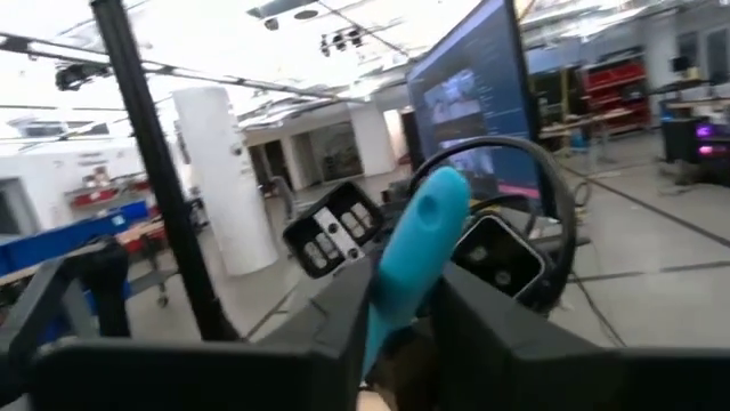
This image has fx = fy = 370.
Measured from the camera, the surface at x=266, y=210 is 4728 millimetres away.
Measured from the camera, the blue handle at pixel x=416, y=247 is 86 millimetres away.
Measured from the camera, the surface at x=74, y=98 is 4743 millimetres away.
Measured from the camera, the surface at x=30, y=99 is 4385 millimetres away.
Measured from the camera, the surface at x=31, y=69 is 4222 millimetres away.
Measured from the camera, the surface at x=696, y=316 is 1999 millimetres away.
